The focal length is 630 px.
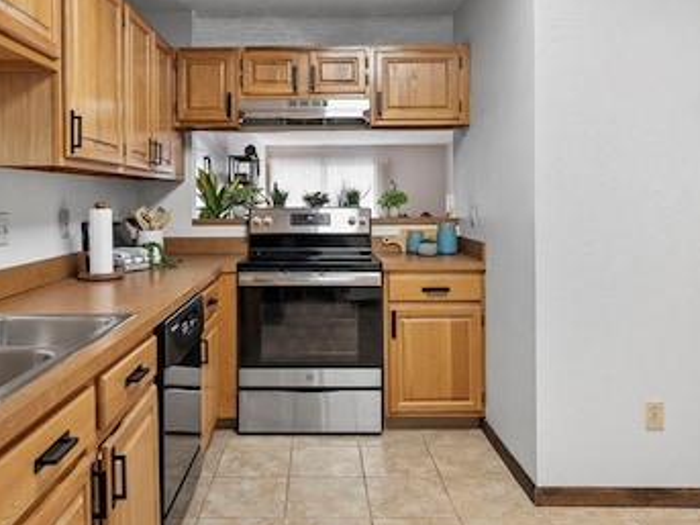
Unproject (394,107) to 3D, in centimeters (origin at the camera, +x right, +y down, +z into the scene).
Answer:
(26, -93, 372)

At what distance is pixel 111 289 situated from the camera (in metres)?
2.51

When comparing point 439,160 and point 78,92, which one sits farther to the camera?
point 439,160

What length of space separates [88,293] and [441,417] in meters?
2.05

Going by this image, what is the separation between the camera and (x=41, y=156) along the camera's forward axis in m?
2.00

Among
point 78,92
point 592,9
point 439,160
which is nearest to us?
point 78,92

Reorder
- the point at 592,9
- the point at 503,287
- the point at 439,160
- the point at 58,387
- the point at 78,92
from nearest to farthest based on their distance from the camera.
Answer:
1. the point at 58,387
2. the point at 78,92
3. the point at 592,9
4. the point at 503,287
5. the point at 439,160

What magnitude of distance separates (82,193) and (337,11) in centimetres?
191

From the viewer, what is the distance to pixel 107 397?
154 cm

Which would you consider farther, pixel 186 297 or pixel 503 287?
pixel 503 287

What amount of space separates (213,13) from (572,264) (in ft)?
8.67

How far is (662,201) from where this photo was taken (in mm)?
2676

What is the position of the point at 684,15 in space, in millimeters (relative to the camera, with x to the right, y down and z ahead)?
(1354, -1012, 2595)

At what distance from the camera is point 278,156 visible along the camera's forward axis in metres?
4.20

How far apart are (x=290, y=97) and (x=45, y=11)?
1937mm

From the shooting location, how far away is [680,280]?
271 cm

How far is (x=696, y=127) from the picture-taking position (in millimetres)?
2646

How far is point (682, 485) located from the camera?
279 centimetres

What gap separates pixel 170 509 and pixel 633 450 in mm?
1851

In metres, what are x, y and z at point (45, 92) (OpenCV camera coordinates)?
(-1.00, -0.56, 1.98)

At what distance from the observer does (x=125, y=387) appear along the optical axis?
1.70 meters

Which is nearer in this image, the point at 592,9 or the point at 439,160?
the point at 592,9

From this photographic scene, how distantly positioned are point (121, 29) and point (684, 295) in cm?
259
